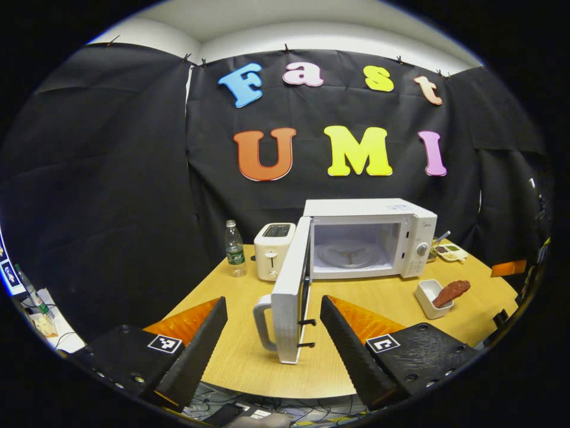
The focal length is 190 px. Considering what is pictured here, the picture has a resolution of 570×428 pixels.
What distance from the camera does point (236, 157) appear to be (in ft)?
2.79

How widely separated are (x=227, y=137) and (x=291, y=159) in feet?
1.11

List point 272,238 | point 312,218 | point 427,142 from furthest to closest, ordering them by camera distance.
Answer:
point 427,142
point 272,238
point 312,218

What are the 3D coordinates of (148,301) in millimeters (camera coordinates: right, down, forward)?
(-640, 469, 628)

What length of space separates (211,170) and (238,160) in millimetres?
145

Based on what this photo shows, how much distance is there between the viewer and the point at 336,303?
0.408 ft

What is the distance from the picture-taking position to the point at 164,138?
66.9cm

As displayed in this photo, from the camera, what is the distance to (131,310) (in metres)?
0.54

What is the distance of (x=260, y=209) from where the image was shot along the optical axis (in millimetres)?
900

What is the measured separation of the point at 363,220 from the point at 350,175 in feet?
1.57

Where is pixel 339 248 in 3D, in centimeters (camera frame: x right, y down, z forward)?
(19.6, 14.1, 65.2)

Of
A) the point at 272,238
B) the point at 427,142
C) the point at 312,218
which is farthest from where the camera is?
the point at 427,142

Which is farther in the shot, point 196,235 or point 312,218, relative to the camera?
point 196,235

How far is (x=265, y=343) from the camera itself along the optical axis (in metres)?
0.24

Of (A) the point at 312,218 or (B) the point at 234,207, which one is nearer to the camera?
(A) the point at 312,218

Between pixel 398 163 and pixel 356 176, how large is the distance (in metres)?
0.25

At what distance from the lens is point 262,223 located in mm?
909

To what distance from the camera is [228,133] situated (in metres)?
0.82

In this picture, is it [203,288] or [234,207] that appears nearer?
[203,288]

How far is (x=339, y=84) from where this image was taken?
74.7cm

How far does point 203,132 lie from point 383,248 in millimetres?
964

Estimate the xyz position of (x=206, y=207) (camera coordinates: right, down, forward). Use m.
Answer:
(-0.395, -0.040, 0.896)

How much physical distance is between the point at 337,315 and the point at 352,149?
2.934ft
